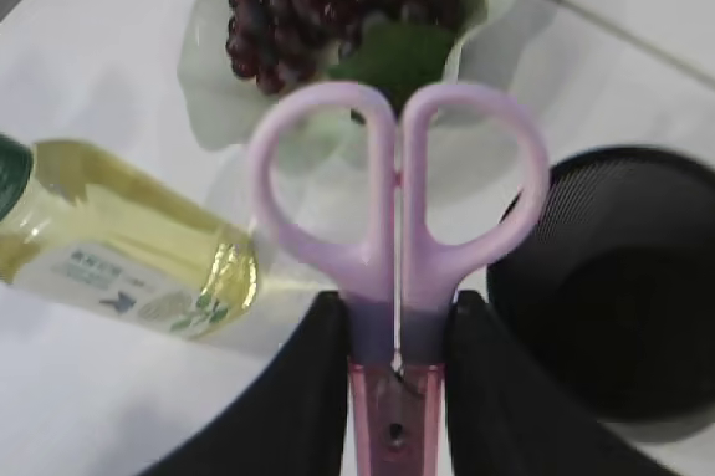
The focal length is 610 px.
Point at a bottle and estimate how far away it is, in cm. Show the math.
Position in the image: (113, 249)
Opposite edges: (105, 314), (160, 184)
Span in pixels = √((160 − 105)² + (314 − 184)²) = 141 px
Real span ≈ 6.8 cm
Depth = focal length × real span ÷ span in pixels = 610 × 6.8 ÷ 141 = 29.4 cm
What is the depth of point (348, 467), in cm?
29.8
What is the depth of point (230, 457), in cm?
6.8
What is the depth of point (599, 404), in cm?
24.3
